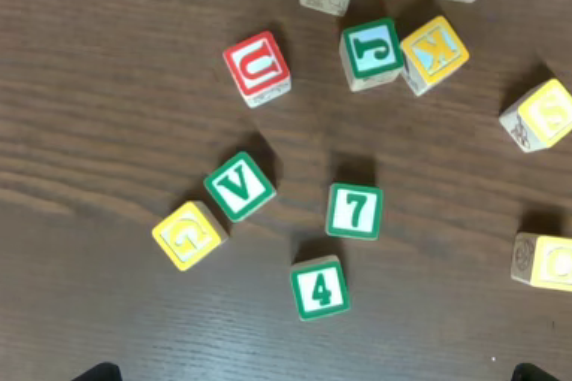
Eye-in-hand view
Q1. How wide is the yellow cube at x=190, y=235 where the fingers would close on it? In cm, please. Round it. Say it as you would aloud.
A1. three centimetres

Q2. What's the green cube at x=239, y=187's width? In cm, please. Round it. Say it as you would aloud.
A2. three centimetres

